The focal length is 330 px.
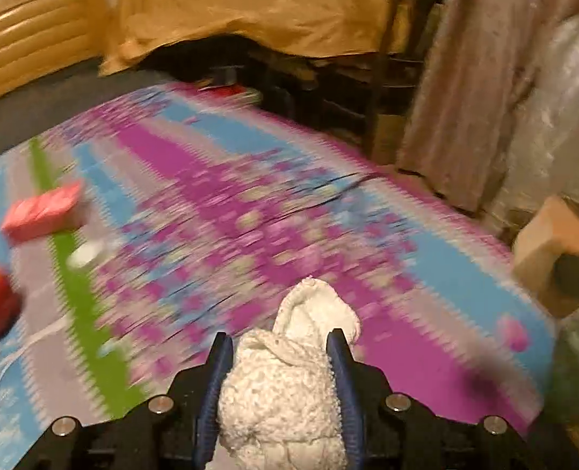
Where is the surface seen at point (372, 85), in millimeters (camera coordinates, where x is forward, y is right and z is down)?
(1249, 347, -632)

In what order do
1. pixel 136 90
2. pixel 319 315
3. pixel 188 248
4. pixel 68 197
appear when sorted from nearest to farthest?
pixel 319 315 → pixel 188 248 → pixel 68 197 → pixel 136 90

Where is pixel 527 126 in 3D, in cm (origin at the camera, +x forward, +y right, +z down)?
(83.8, 78.3, -37.8)

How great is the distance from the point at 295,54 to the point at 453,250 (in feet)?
3.804

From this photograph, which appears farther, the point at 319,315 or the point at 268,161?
the point at 268,161

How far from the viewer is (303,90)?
1450 millimetres

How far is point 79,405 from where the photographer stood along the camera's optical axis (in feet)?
0.658

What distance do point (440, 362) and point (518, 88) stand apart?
1229 mm

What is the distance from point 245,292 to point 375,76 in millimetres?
1237

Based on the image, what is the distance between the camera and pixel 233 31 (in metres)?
1.039

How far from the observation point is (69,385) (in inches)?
8.33

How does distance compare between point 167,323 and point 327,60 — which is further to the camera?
point 327,60

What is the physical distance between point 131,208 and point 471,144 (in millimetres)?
1237

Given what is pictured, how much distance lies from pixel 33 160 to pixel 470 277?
79.5cm

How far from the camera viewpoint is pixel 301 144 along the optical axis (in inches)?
19.64

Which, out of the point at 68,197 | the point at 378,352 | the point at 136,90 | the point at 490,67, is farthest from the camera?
the point at 490,67

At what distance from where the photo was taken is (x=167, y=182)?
432 millimetres

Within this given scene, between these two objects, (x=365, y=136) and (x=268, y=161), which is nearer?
(x=268, y=161)

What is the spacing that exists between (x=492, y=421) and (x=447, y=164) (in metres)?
1.406

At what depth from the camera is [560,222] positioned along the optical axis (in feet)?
0.324

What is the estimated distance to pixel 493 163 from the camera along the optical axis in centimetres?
111.8

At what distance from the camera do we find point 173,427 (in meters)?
0.064

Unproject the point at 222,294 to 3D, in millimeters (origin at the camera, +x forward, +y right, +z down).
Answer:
(293, -61, 54)
